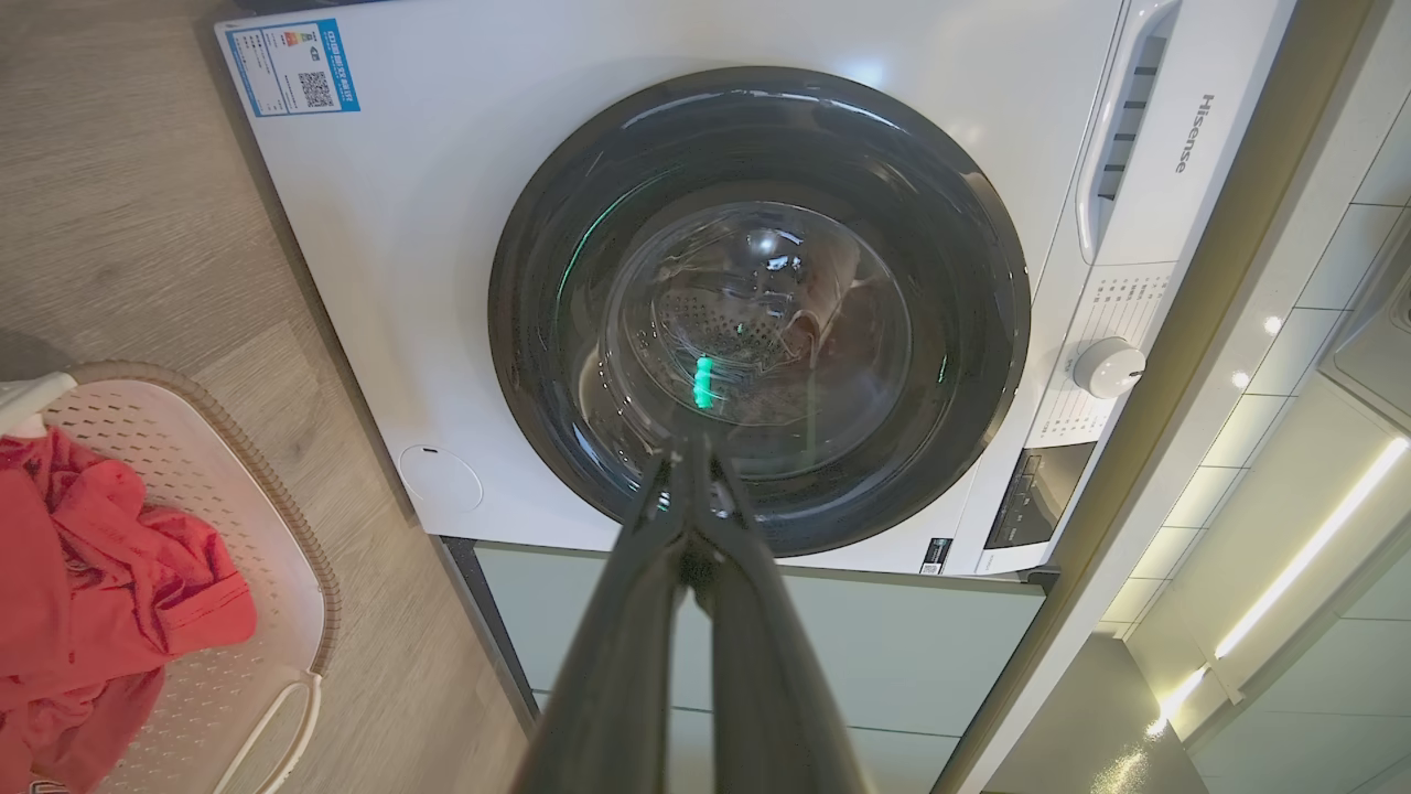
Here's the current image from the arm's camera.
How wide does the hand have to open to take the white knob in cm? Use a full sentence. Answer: The span of the white knob from edge to edge is 5.5 centimetres.
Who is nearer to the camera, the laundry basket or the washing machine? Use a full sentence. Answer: For the laundry basket versus the washing machine, closer to the camera is the laundry basket.
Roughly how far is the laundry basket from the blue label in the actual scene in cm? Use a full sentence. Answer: The straight-line distance between the laundry basket and the blue label is 40.1 centimetres.
